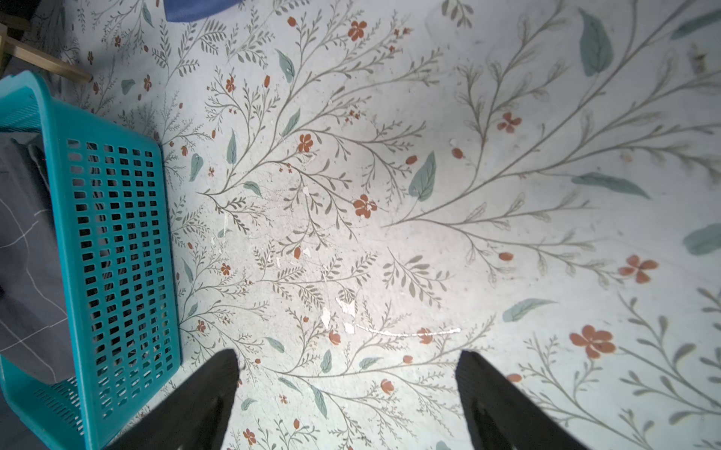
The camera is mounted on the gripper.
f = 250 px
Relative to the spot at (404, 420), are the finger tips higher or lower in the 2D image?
In the 2D image, the finger tips appear higher than the spot at (404, 420).

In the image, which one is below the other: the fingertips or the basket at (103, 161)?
The fingertips appear below the basket at (103, 161) in the image.

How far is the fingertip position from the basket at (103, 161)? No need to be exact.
0.30 metres from the fingertips.

